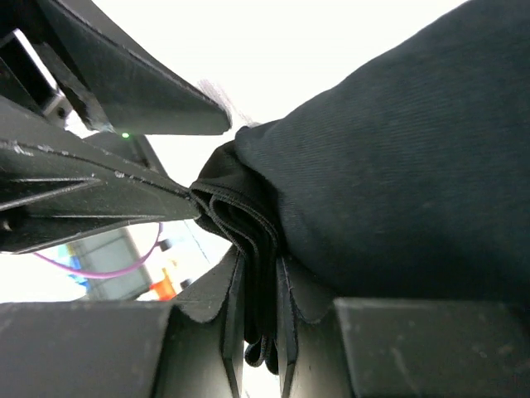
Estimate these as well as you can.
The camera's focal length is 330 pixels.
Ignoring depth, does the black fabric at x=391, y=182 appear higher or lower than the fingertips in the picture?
The black fabric at x=391, y=182 is higher in the picture.
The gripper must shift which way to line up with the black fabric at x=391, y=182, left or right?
Pretty sure it's right.
